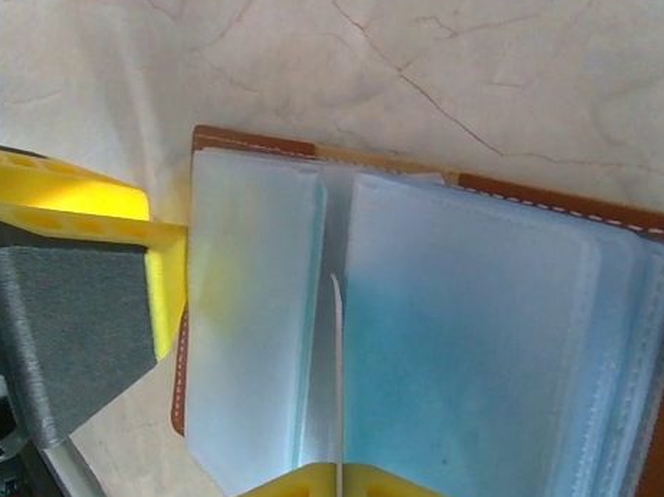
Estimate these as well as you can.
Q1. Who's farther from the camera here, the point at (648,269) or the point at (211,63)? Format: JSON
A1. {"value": "point at (211,63)"}

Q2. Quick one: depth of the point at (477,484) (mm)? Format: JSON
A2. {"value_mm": 88}

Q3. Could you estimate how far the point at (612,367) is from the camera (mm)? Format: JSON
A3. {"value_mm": 80}

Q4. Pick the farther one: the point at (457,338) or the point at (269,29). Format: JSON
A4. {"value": "point at (269,29)"}

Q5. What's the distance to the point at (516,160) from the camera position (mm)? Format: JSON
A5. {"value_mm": 103}

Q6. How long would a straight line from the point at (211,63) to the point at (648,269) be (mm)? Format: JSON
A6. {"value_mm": 135}

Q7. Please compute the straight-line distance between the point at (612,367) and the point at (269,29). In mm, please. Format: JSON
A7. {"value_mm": 117}

